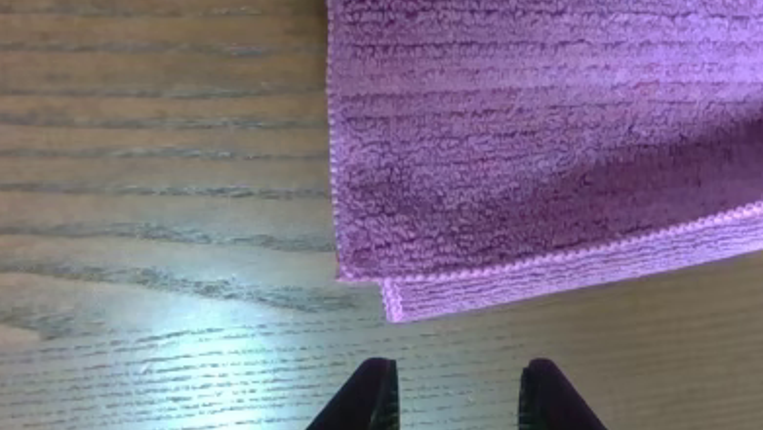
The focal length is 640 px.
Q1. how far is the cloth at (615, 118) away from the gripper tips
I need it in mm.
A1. 116mm

